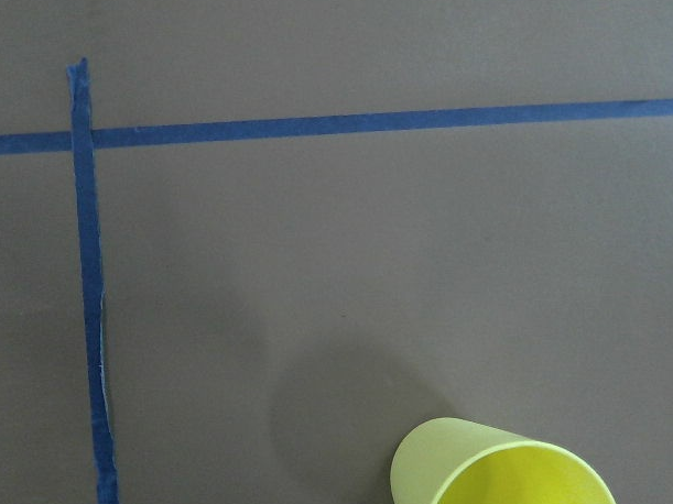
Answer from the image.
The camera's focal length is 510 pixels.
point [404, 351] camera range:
259mm
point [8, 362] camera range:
235mm
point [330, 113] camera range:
265mm
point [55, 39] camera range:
251mm
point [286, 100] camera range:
262mm
